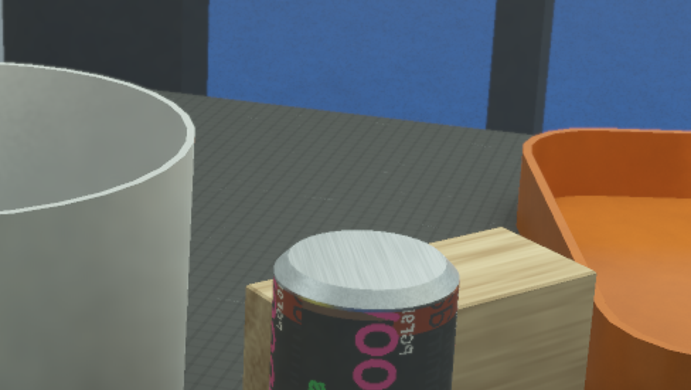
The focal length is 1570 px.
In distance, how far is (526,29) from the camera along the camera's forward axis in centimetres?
237.3

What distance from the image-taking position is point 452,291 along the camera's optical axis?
437 mm

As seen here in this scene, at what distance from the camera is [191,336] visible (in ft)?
2.32

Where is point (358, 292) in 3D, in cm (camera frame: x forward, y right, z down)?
(42.5, 0.4, 2.6)

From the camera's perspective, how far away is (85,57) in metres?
1.84

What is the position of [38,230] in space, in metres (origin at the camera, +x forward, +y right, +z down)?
(0.528, -0.103, 0.012)

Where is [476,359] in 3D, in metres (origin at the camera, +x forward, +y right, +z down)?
(0.557, 0.046, 0.058)

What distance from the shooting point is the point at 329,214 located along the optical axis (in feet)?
2.84

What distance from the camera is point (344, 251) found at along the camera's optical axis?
0.45m

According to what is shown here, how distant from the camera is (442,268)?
0.44 meters

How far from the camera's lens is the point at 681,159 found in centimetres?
90.2

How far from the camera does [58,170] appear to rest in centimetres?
70.3
